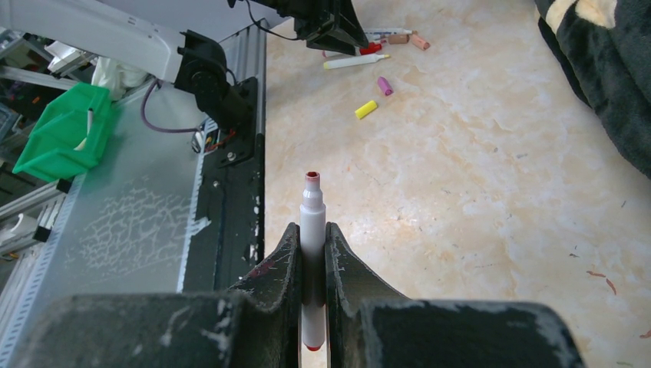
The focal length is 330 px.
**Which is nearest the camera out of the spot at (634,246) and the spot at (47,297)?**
the spot at (634,246)

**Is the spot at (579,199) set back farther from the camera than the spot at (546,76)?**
no

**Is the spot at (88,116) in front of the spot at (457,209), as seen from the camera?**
no

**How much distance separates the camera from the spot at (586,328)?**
24.8 centimeters

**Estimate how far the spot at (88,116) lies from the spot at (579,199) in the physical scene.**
88.7 centimeters

